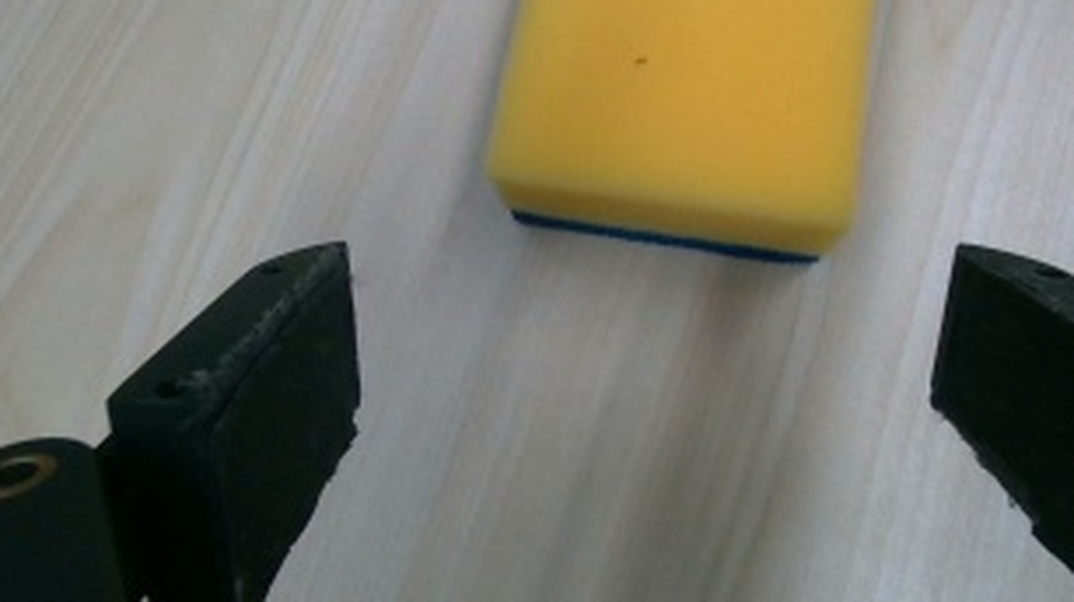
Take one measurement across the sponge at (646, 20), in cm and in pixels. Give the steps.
Real span ≈ 6.8 cm
Edge pixels: (520, 7), (868, 43)
Apparent span = sqrt((868 - 520)^2 + (43 - 7)^2) = 350 px
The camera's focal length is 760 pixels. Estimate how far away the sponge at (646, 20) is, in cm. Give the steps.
Distance from the camera = focal length * real span / apparent span = 760 * 6.8 / 350 = 14.8 cm
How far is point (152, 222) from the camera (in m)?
0.185
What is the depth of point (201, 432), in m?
0.064
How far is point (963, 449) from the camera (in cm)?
15.6
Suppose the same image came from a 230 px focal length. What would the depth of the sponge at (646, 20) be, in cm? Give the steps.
Distance from the camera = focal length * real span / apparent span = 230 * 6.8 / 350 = 4.5 cm
